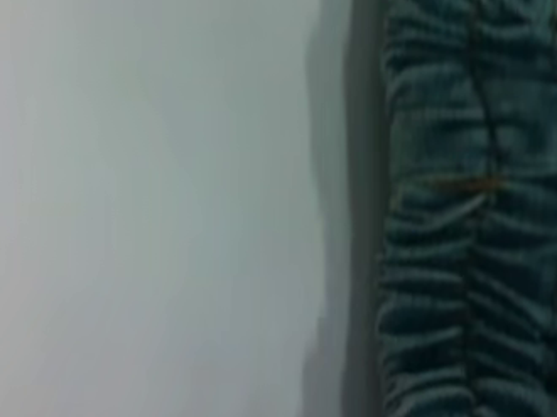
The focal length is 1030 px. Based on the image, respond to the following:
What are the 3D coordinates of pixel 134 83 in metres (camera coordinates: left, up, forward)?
(0.026, 0.023, 0.185)

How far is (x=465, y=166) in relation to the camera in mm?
216

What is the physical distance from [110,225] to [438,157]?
0.243 feet

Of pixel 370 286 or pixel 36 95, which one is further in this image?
pixel 370 286

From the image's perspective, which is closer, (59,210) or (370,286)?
(59,210)

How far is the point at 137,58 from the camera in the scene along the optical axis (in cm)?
18.6

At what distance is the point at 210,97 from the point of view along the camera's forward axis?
19.4cm

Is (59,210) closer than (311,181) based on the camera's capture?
Yes

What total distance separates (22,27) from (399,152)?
0.08 metres

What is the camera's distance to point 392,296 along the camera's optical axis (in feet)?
0.69

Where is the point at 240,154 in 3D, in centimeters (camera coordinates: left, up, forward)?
(0.7, 1.0, 19.7)

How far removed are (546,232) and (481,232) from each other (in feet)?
0.05

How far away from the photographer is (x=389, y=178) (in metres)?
0.22

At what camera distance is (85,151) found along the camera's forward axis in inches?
6.98

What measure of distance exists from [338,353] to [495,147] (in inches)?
2.19

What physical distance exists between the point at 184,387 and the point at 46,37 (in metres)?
0.07

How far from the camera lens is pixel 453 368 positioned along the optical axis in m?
0.21

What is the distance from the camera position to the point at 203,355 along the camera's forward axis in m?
0.19

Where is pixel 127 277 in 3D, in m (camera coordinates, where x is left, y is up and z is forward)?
(0.026, -0.012, 0.180)

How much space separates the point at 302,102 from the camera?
208 mm

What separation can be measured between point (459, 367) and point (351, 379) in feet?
0.07
